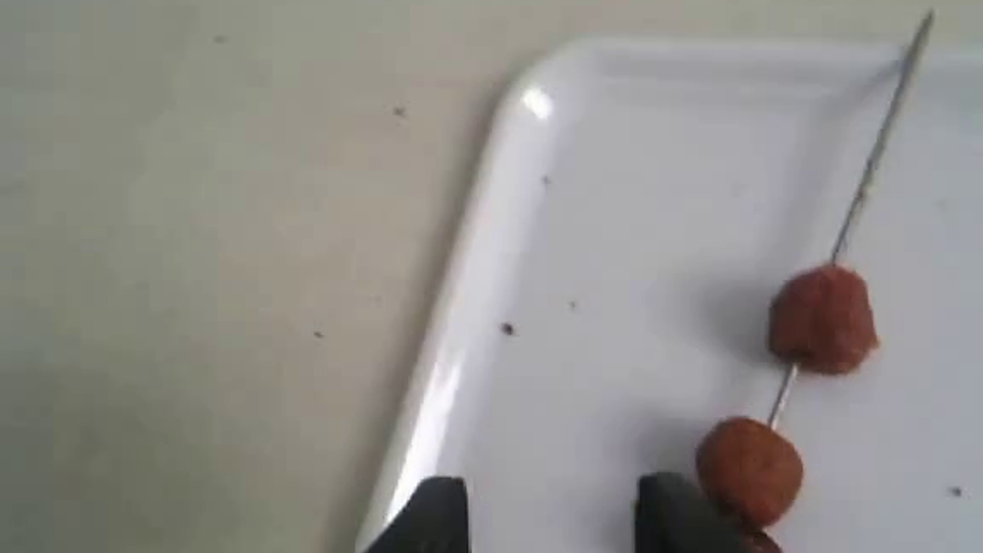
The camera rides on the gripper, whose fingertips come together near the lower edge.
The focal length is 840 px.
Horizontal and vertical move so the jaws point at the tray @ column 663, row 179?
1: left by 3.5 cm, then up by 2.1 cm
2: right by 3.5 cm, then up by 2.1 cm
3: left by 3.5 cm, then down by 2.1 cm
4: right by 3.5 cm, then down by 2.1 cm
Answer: 2
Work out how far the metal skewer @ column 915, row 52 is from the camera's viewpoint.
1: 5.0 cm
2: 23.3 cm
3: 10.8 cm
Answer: 2
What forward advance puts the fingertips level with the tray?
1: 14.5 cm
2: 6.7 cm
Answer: 1
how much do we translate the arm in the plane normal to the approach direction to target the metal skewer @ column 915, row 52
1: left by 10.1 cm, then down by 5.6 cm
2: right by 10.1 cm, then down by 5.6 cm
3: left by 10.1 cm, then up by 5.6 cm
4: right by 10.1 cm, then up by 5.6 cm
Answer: 4
